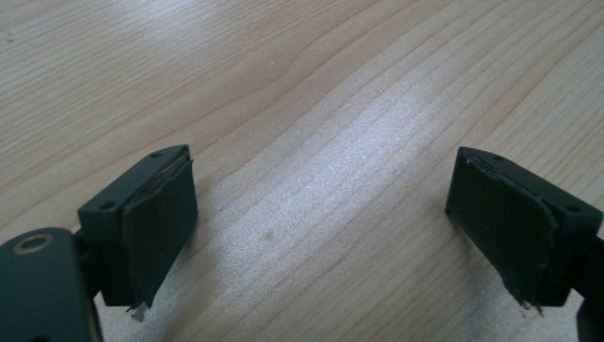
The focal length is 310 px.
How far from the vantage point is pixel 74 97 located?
4.69 inches

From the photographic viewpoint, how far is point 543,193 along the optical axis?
0.068 m

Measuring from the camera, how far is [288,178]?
108mm

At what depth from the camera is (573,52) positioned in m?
0.136

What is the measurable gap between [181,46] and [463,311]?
144mm

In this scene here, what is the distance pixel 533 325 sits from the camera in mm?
92

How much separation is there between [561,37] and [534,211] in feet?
0.398

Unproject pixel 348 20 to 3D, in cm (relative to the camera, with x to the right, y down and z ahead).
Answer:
(2.1, -6.8, 14.0)

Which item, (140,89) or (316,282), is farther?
(140,89)

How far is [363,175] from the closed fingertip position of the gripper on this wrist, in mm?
12

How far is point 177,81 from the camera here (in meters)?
0.123

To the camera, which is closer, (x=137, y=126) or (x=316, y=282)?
(x=316, y=282)

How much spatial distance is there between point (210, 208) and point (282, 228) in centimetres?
2.5

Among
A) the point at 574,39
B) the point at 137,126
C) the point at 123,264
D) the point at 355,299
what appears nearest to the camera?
the point at 123,264

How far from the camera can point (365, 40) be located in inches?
5.32

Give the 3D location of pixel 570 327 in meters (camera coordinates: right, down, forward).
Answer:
(0.079, 0.046, 0.090)

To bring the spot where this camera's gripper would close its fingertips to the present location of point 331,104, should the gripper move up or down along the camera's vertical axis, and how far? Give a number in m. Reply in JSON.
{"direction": "up", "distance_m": 0.028}

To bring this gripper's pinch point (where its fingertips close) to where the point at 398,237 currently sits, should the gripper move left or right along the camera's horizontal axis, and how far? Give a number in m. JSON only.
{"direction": "right", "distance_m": 0.022}

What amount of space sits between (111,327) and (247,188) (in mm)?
54

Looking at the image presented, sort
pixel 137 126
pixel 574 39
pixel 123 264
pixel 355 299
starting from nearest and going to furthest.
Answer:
pixel 123 264 → pixel 355 299 → pixel 137 126 → pixel 574 39

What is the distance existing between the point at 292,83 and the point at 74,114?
0.275ft

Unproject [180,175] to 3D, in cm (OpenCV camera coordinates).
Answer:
(-3.2, 0.1, 8.1)

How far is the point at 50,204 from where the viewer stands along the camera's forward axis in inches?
4.01

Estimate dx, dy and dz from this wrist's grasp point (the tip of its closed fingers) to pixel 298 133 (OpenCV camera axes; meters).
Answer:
(-0.011, -0.016, 0.004)

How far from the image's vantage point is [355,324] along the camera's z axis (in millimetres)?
90

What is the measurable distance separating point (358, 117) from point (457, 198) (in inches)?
1.86

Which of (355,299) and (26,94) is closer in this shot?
(355,299)
